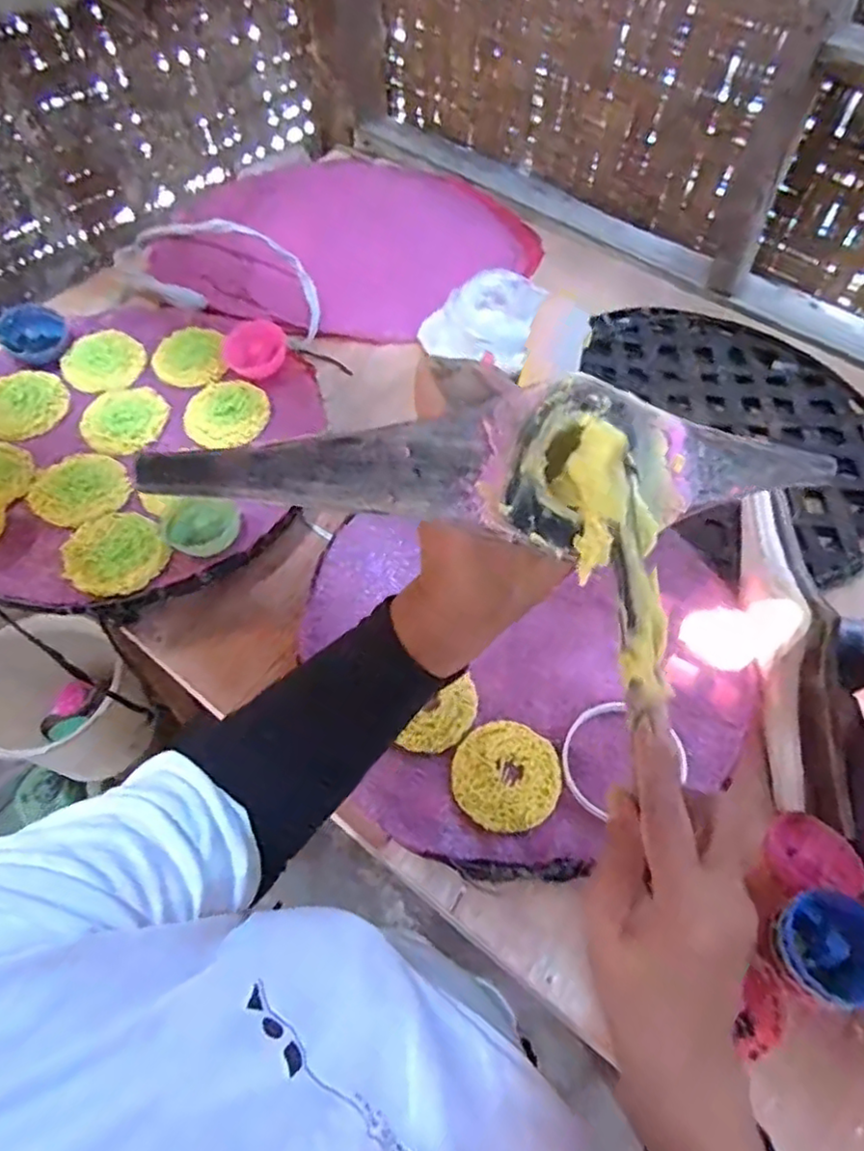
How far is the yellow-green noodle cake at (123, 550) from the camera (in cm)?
52.2
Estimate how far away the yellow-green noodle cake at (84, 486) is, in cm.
56.3
